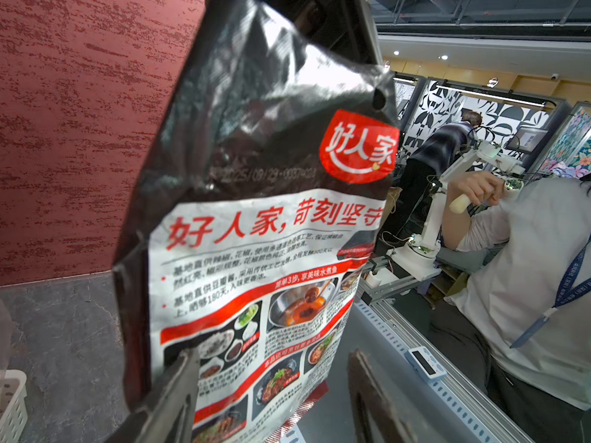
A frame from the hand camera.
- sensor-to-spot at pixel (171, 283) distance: 0.070 m.
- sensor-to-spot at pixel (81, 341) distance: 0.421 m.
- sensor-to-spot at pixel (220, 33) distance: 0.063 m.
